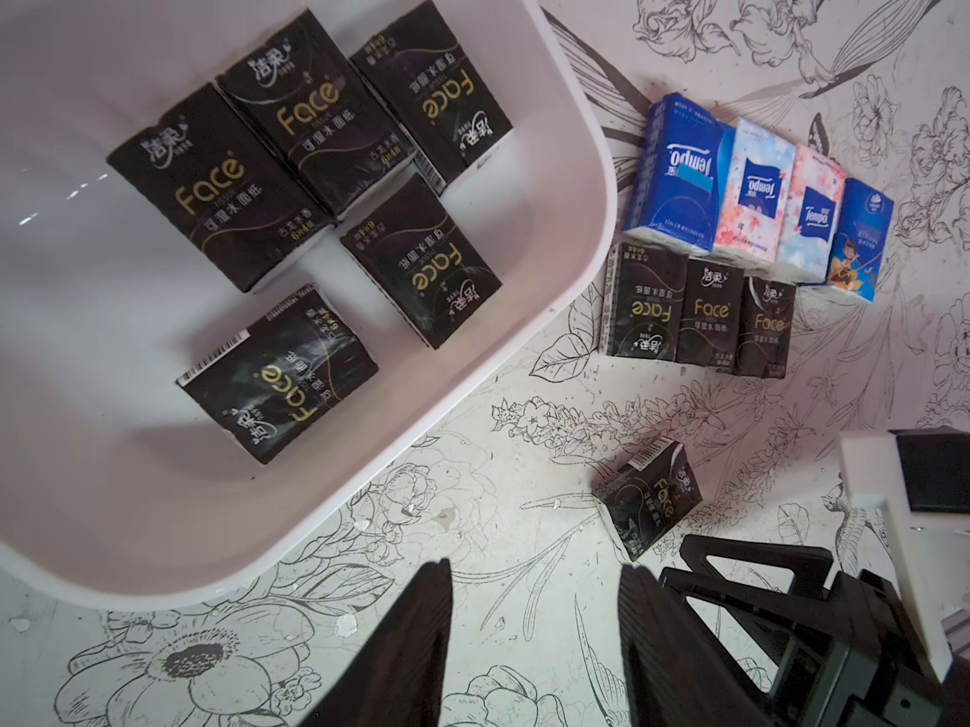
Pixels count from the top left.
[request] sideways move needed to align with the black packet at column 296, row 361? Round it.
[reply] 4 inches to the left
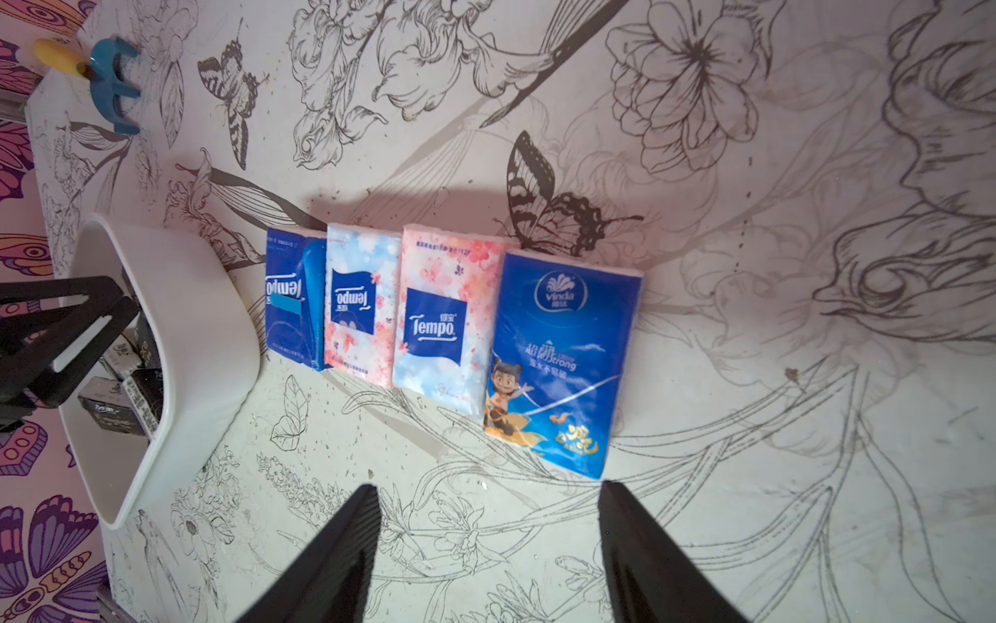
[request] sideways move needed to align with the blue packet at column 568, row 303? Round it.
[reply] 1 inch to the right
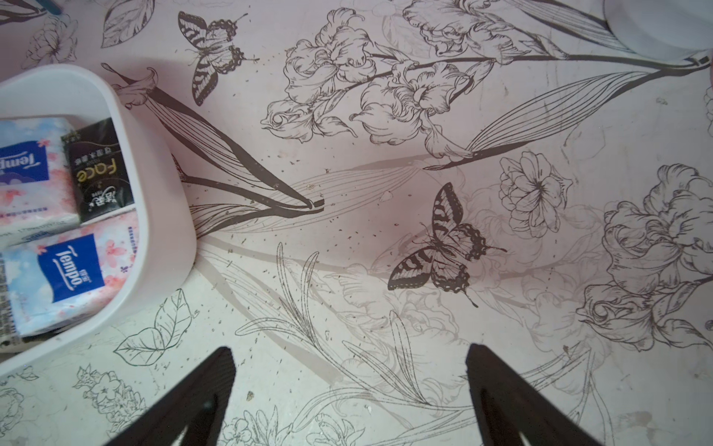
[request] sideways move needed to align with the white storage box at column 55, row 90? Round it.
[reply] 8 inches to the left
